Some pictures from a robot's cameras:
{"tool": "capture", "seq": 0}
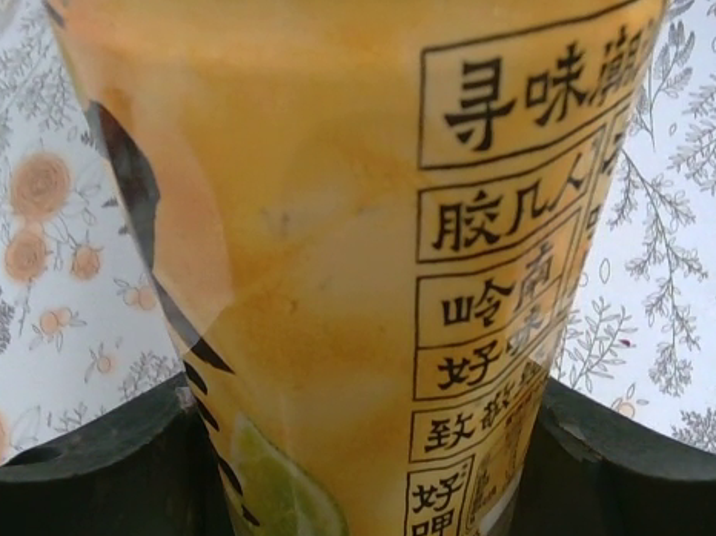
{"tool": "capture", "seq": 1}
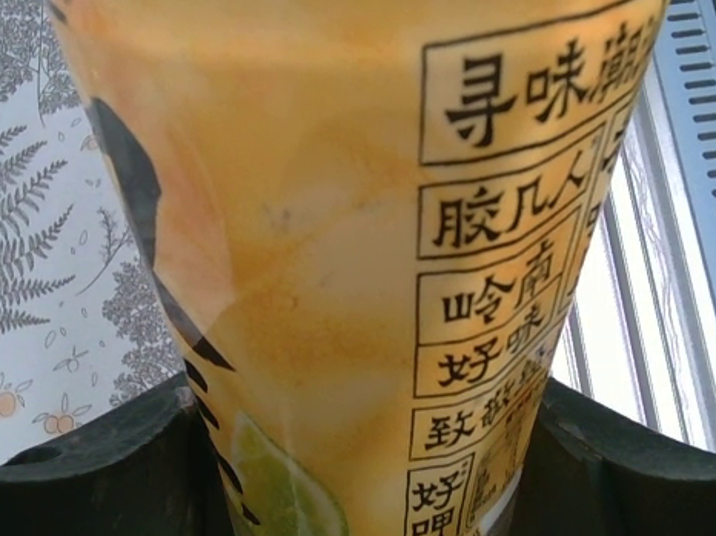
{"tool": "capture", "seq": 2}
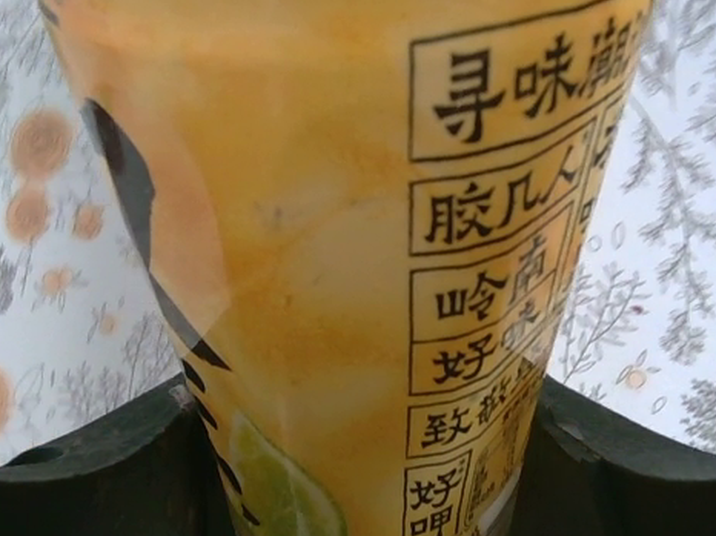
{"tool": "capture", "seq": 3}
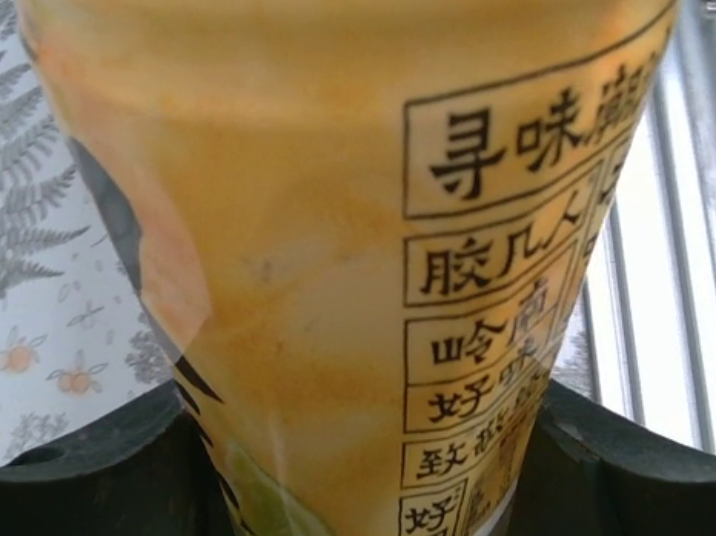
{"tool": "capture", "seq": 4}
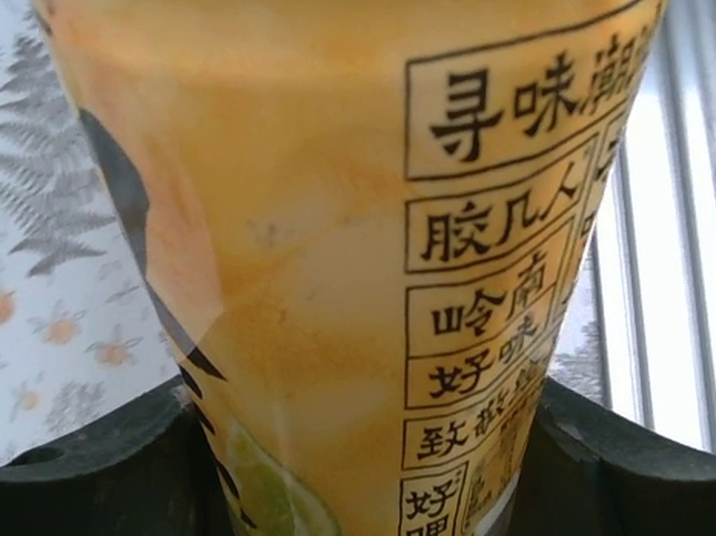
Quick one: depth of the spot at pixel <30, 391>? 33.8 cm
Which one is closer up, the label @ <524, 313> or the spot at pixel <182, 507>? the label @ <524, 313>
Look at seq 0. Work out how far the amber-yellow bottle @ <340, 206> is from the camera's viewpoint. 5.0 cm
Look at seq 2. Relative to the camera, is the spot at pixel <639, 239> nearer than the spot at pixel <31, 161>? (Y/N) Y
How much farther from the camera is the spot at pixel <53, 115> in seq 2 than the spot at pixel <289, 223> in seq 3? 29.4 cm
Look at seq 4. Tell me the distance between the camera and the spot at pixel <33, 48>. 37.6 cm
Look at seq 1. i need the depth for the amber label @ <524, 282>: 6.0 cm
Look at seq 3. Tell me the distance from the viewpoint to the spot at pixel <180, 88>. 4.2 cm
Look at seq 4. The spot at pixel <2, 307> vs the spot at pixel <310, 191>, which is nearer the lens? the spot at pixel <310, 191>
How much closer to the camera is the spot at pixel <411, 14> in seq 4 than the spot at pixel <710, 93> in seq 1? 29.6 cm
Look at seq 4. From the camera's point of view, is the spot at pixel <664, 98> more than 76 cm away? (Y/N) N
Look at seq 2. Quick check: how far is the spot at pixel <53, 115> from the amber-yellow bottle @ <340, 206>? 34.9 cm
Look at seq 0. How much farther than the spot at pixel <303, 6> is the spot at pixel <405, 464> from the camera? 2.9 cm
